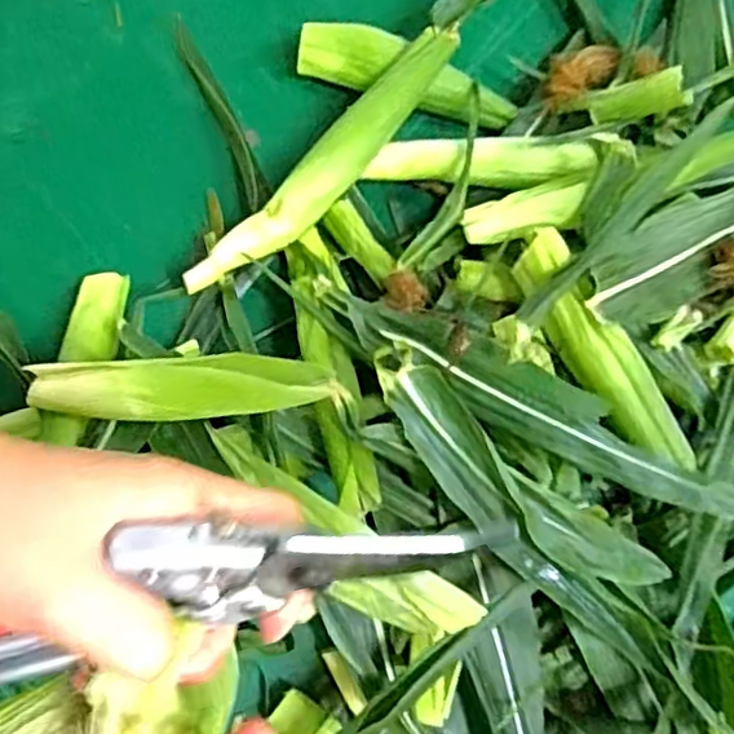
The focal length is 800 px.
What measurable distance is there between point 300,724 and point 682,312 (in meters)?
0.334

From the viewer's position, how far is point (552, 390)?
1.574 ft

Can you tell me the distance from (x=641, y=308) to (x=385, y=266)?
0.494 feet

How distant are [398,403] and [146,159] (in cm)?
27.3

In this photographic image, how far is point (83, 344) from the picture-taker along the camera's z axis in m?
0.489

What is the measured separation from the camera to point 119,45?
22.50 inches

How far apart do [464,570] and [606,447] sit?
0.360 feet

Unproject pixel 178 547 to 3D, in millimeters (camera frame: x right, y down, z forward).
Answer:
(-54, 52, 220)

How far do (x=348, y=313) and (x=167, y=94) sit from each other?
225mm

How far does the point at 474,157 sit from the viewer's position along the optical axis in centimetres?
55.5

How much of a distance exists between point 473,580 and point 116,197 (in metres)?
0.356

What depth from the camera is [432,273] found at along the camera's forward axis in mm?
537

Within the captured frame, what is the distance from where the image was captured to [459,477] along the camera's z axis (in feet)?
1.502

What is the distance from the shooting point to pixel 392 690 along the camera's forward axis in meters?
0.451

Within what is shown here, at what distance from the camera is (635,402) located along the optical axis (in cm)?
49.1

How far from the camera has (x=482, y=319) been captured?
528 mm

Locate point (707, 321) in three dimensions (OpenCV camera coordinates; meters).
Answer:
(0.192, -0.026, 0.514)

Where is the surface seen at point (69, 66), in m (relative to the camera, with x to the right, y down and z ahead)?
(-0.223, -0.224, 0.567)
